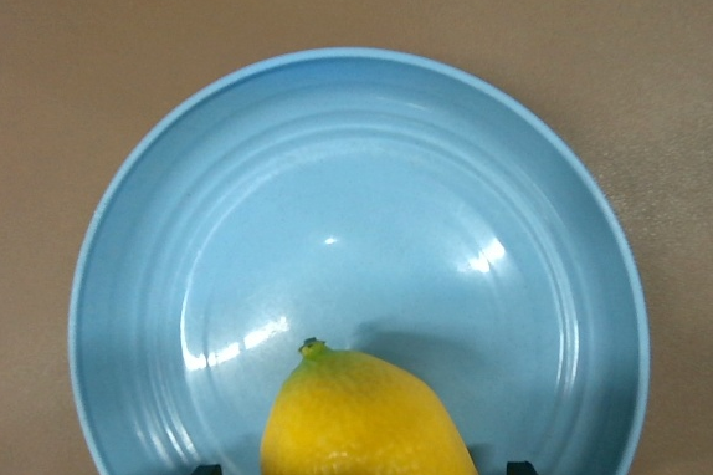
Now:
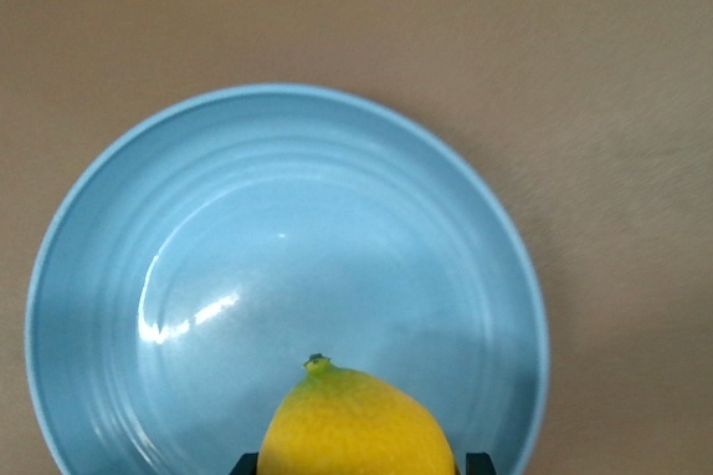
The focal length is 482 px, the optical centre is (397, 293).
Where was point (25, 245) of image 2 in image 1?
[72, 254]
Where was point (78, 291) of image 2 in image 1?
[120, 296]
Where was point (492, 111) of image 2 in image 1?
[562, 63]
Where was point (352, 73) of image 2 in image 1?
[398, 39]
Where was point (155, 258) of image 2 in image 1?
[197, 257]
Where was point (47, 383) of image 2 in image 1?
[92, 394]
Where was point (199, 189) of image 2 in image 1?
[239, 179]
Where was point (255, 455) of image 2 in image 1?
on the gripper
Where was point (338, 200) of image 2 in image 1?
[389, 179]
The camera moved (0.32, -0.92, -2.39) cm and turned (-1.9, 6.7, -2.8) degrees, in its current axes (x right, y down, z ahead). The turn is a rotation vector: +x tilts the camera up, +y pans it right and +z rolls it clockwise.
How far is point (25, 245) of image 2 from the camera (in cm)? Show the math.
Match in image 1: (72, 254)
Lens distortion: small
Corrected for the turn = (72, 254) rotated by (1.9, -6.7, 2.8) degrees = (-16, 215)
Disparity in x = -16 - 25 = -41 px
Pixels from centre = -16 - 397 = -413 px
Depth = (focal length · move right - pixels from centre · move ahead) / disparity = (482 · 0.32 - (-413) · (-2.39)) / (-41) = (154.24 - 987.07) / (-41) = -832.83 / (-41) = 20.3 cm
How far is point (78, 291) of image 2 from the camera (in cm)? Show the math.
Match in image 1: (120, 296)
Lens distortion: small
Corrected for the turn = (120, 296) rotated by (1.9, -6.7, 2.8) degrees = (40, 264)
Disparity in x = 40 - 78 = -38 px
Pixels from centre = 40 - 397 = -357 px
Depth = (focal length · move right - pixels from centre · move ahead) / disparity = (482 · 0.32 - (-357) · (-2.39)) / (-38) = (154.24 - 853.23) / (-38) = -698.99 / (-38) = 18.4 cm
